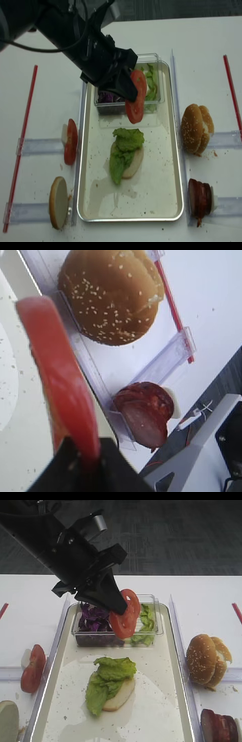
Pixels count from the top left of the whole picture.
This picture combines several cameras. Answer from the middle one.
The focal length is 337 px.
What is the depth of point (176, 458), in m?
0.492
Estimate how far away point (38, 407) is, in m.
0.308
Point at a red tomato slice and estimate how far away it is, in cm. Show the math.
Location: (56, 369)
Endpoints: (38, 296), (84, 467)
Apparent size = √((84 - 38)² + (467 - 296)²) = 177 px
True size ≈ 5.8 cm
Distance = focal length · true size / apparent size = 337 · 5.8 / 177 = 11.0 cm
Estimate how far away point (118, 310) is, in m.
0.260
